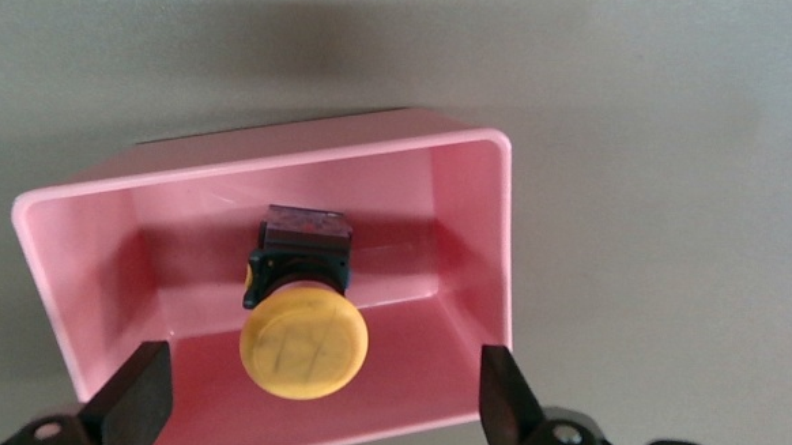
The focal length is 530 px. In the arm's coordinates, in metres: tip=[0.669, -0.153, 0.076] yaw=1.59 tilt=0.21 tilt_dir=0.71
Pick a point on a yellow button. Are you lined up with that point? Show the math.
Yellow button: pixel (305, 334)
Spot straight below the gripper: (330, 358)
Error right in the picture: about -0.008 m
Error up in the picture: about 0.012 m
Picture right, in the arm's axes = (cos(yaw), sin(yaw)) = (cos(1.59), sin(1.59)) = (-0.019, 1.000)
Picture up, in the arm's axes = (-sin(yaw), cos(yaw)) = (-1.000, -0.019)
Move = error right * picture right + error up * picture up = -0.008 * (-0.019, 1.000) + 0.012 * (-1.000, -0.019) = (-0.012, -0.008) m
Goal = tip + move = (0.669, -0.153) + (-0.012, -0.008) = (0.657, -0.161) m
Length of the move = sqrt((-0.012)^2 + (-0.008)^2) = 0.014 m
Lined up (within 0.02 m)? 0.014 < 0.02, so yes
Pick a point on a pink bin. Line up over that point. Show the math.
Pink bin: pixel (136, 246)
Spot straight below the gripper: (330, 358)
Error right in the picture: about -0.074 m
Error up in the picture: about 0.012 m
Picture right, in the arm's axes = (cos(yaw), sin(yaw)) = (cos(1.59), sin(1.59)) = (-0.019, 1.000)
Picture up, in the arm's axes = (-sin(yaw), cos(yaw)) = (-1.000, -0.019)
Move = error right * picture right + error up * picture up = -0.074 * (-0.019, 1.000) + 0.012 * (-1.000, -0.019) = (-0.011, -0.074) m
Goal = tip + move = (0.669, -0.153) + (-0.011, -0.074) = (0.658, -0.227) m
Length of the move = sqrt((-0.011)^2 + (-0.074)^2) = 0.075 m
Lined up before moving (within 0.02 m)? 0.075 >= 0.02, so no
